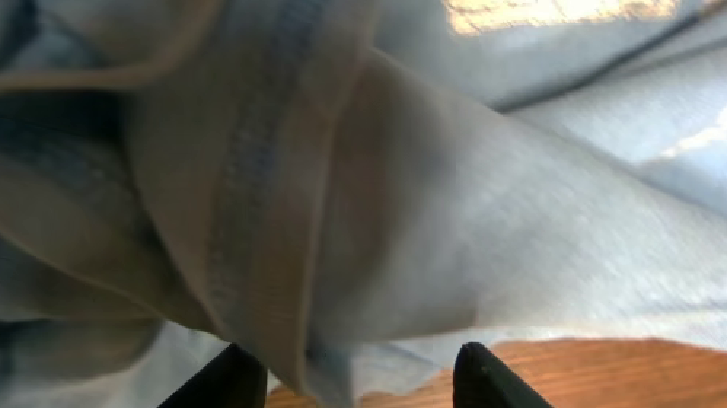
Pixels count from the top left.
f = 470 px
A string stretched from the point at (197,263) to the point at (169,149) would measure 22 millimeters.
The point at (149,279) and the point at (191,348) sit about 27 millimeters from each other.
The estimated depth of the point at (197,263) from the camera is 91 millimeters.
In this image, the depth of the point at (191,348) is roughly 115 millimeters.
